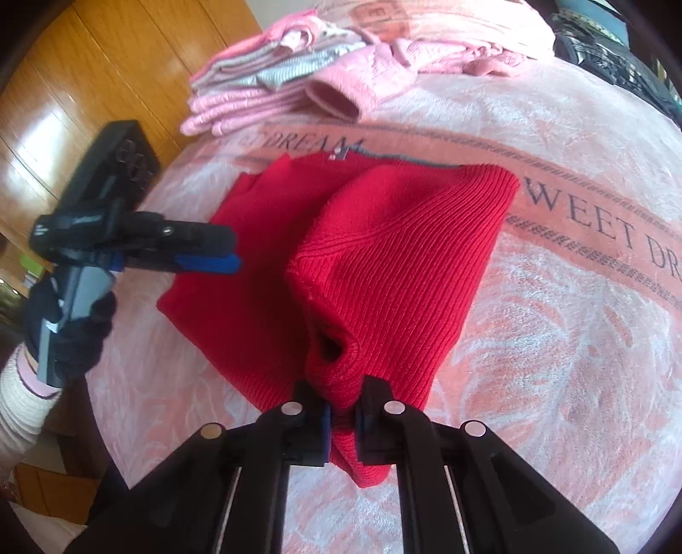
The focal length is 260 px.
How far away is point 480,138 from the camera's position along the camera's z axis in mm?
255

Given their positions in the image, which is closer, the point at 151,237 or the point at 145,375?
the point at 151,237

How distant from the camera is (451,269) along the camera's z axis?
0.151 metres

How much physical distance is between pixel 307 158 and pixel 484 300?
27.8 cm

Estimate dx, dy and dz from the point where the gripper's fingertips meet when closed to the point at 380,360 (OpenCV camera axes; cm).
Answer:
(2.1, 0.2, 1.0)

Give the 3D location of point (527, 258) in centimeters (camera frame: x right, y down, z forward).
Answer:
(15.7, -2.7, 17.7)

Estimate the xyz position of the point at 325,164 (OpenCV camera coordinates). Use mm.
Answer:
(-19, -156, 297)

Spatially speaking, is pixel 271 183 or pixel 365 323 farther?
pixel 271 183

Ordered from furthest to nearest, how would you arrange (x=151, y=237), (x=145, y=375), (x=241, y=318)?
1. (x=145, y=375)
2. (x=241, y=318)
3. (x=151, y=237)

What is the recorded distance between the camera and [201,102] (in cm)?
41.9

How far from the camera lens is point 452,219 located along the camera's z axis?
16.5 cm

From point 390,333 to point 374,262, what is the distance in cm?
4.7

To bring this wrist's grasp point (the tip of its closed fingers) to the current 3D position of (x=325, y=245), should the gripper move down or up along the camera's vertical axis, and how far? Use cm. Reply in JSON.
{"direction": "up", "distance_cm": 6.6}

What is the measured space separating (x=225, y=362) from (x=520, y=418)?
0.235 m

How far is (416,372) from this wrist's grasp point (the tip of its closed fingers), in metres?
0.041

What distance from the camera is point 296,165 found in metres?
0.316

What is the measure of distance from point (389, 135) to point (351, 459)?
35.3cm

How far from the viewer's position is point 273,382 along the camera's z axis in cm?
17.5

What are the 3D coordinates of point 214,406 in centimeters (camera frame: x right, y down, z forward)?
(-11.8, 10.9, 20.6)

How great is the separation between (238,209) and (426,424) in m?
0.297

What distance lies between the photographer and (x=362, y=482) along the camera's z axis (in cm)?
12.3

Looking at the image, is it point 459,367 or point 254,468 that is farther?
point 459,367

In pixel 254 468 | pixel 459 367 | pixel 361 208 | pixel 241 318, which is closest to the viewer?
pixel 254 468

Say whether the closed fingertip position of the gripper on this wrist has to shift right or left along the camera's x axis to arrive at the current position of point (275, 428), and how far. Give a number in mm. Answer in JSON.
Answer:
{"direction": "left", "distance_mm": 21}

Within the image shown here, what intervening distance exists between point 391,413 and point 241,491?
0.052 m

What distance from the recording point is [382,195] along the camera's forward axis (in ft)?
0.647

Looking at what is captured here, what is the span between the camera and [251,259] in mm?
241
